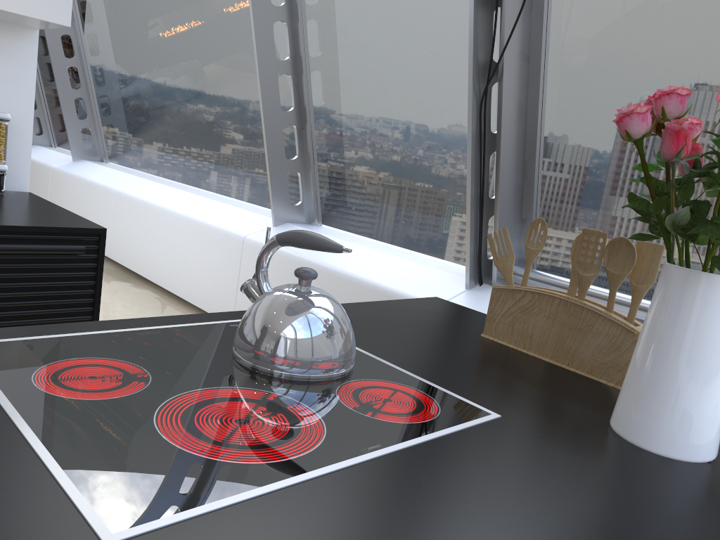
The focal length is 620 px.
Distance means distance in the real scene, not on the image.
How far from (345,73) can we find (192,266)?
170 centimetres

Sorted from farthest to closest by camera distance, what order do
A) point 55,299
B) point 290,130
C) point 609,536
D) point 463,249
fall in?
point 290,130, point 463,249, point 55,299, point 609,536

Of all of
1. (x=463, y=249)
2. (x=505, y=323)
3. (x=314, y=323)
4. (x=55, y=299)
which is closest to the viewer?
(x=314, y=323)

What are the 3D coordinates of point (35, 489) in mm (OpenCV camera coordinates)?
(-323, 218, 622)

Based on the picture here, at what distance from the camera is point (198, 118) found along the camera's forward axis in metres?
4.87

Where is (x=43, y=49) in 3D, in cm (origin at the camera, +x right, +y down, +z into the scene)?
(-351, -245, 693)

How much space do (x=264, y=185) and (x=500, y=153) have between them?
221 cm

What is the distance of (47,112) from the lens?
744 centimetres

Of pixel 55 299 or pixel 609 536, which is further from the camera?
pixel 55 299

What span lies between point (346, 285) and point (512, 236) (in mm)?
862

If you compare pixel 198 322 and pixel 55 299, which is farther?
pixel 55 299

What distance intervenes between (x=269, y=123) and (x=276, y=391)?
9.85ft

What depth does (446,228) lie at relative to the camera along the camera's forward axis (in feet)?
10.8

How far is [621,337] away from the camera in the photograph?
1254 millimetres

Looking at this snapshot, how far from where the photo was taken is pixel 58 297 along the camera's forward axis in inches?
80.7

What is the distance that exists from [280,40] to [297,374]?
327cm

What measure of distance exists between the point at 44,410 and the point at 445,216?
2673 mm

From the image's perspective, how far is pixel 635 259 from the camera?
1.24 meters

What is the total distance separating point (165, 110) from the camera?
5231 mm

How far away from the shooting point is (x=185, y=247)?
4328 mm

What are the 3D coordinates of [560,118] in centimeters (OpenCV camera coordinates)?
(85, -64, 264)

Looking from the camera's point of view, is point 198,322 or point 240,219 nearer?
point 198,322

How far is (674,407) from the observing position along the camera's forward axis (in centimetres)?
94
